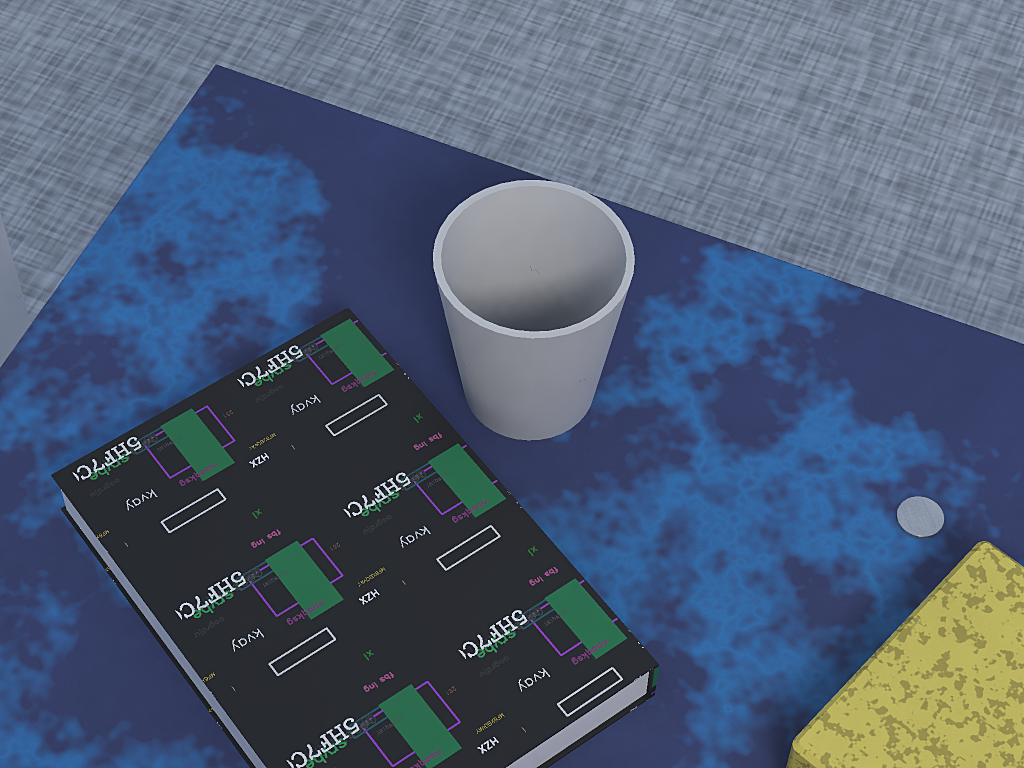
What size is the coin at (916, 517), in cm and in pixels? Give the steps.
Actual span ≈ 1.8 cm
Endpoints: (896, 517), (943, 517)
Span in the image = 943 - 896 = 47 px
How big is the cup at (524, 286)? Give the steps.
Actual span ≈ 9.9 cm
Endpoints: (481, 422), (558, 183)
Span in the image = sqrt((558 - 481)^2 + (422 - 183)^2) = 251 px
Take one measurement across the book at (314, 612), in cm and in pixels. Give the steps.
Actual span ≈ 13.4 cm
Endpoints: (199, 697), (497, 479)
Span in the image = sqrt((497 - 199)^2 + (697 - 479)^2) = 369 px
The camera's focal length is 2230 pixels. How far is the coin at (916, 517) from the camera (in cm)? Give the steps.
Depth = focal length * actual span / span in the image = 2230 * 1.8 / 47 = 85.4 cm
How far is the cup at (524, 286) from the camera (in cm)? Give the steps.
Depth = focal length * actual span / span in the image = 2230 * 9.9 / 251 = 88.0 cm
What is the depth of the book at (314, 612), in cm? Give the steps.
Depth = focal length * actual span / span in the image = 2230 * 13.4 / 369 = 81.0 cm
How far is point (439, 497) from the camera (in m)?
0.82
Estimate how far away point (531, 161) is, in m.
1.79
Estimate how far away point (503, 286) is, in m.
0.87
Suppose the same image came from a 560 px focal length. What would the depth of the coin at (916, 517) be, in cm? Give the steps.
Depth = focal length * actual span / span in the image = 560 * 1.8 / 47 = 21.4 cm
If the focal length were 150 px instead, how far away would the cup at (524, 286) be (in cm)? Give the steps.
Depth = focal length * actual span / span in the image = 150 * 9.9 / 251 = 5.9 cm
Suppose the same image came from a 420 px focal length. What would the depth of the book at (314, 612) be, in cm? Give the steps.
Depth = focal length * actual span / span in the image = 420 * 13.4 / 369 = 15.3 cm
